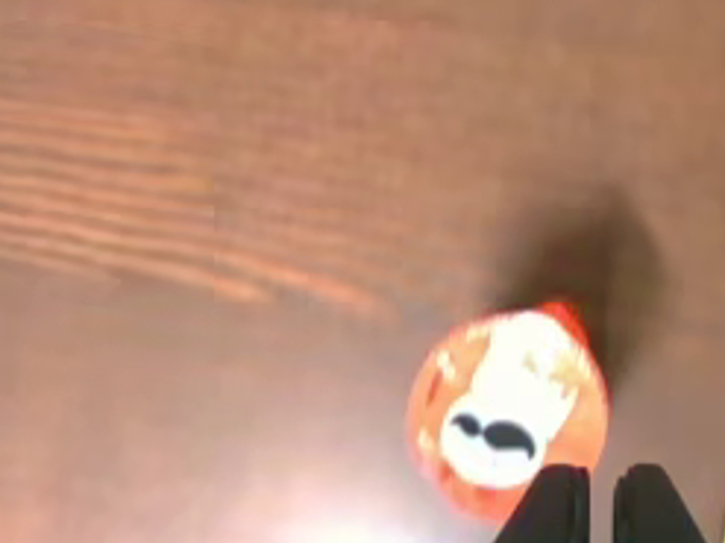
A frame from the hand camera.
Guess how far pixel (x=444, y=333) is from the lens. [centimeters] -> About 45.8 cm
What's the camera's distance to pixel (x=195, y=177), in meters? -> About 0.495 m
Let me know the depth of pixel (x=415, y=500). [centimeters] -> About 45.6 cm
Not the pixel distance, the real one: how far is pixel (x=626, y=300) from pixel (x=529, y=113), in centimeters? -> About 10.2 cm
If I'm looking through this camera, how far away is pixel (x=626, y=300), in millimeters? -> About 438 mm
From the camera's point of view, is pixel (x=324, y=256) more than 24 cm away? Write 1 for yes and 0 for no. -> 1
